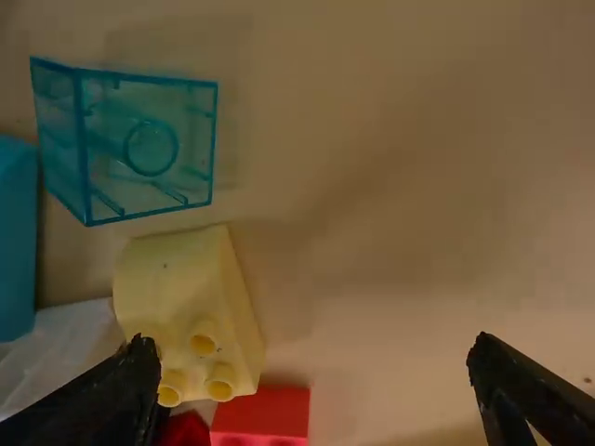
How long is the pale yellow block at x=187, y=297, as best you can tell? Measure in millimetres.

56 mm.

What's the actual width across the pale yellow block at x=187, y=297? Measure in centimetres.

I'd say 4.0 cm.

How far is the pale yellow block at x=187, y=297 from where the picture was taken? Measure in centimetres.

Estimated at 10.5 cm.

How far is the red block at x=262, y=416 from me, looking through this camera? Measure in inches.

Approximately 4.9 in.

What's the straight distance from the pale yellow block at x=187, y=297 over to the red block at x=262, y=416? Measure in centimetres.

~5.2 cm

